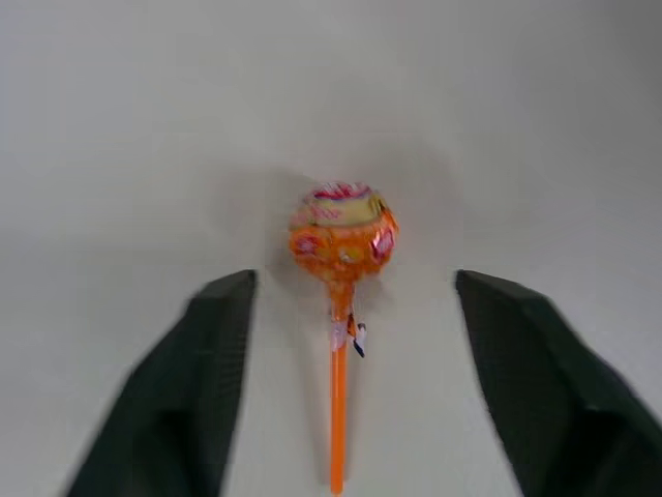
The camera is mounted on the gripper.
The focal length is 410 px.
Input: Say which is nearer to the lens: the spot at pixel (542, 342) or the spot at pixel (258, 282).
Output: the spot at pixel (542, 342)
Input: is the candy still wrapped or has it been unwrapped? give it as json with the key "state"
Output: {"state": "wrapped"}
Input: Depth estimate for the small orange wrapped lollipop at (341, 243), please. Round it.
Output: 0.10 m
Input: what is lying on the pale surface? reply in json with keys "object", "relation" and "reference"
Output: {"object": "lollipop", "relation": "on", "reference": "pale surface"}
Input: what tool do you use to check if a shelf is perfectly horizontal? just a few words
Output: a spirit level
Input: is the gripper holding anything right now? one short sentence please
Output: no, the gripper isn't holding anything.
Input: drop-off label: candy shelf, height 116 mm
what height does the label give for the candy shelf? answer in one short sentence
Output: the candy shelf height is 116 mm.
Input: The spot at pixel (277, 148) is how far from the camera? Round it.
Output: 0.11 m
